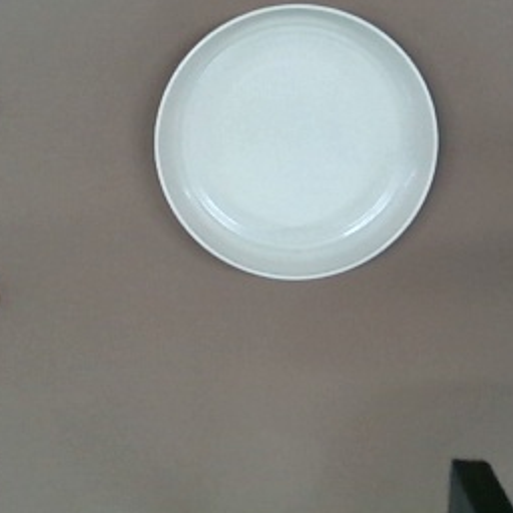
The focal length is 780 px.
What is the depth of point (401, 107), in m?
0.548
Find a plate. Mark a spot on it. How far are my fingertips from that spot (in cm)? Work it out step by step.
Where the fingertips would meet: pixel (228, 477), depth ≈ 16.4 cm
Plate: pixel (295, 131), depth ≈ 56.0 cm
Forward = object depth − fingertip depth = 56.0 − 16.4 = 39.6 cm
Right of the fingertips ≈ 2.2 cm
Down from the fingertips ≈ -10.6 cm
Distance = √(forward² + right² + down²) = √(39.6² + 2.2² + (-10.6)²) = 41.1 cm
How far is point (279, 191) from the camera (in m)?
0.574
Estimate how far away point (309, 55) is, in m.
0.542
